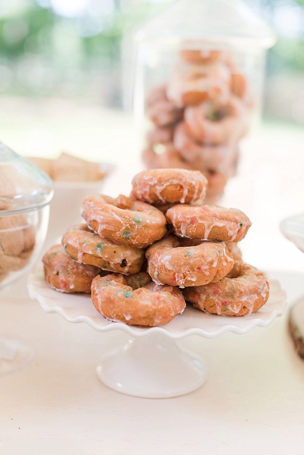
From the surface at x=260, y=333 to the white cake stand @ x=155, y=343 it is 15.1 cm.
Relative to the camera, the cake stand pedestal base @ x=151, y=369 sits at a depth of 74.4 cm.
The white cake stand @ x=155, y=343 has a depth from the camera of 75.6 cm.
